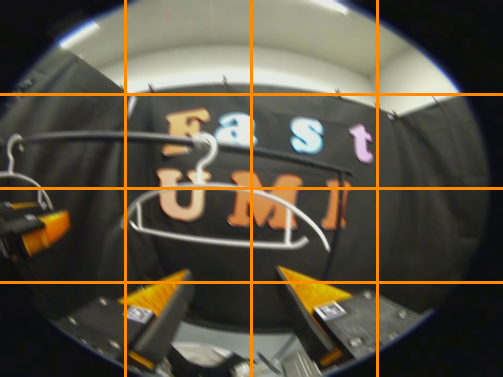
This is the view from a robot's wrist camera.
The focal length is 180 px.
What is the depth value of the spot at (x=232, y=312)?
The depth is 93.1 cm.
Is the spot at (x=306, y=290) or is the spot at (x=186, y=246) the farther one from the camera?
The spot at (x=186, y=246) is deeper.
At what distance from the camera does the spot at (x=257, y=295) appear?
Roughly 93.0 cm from the viewpoint.
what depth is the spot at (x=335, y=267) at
Estimated at 92.3 cm.
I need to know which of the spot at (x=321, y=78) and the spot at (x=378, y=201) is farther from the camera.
The spot at (x=321, y=78) is more distant.
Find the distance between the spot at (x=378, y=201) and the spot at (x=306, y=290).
Straight line: 118.1 cm.
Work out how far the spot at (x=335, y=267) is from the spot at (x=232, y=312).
Just about 81.7 cm.
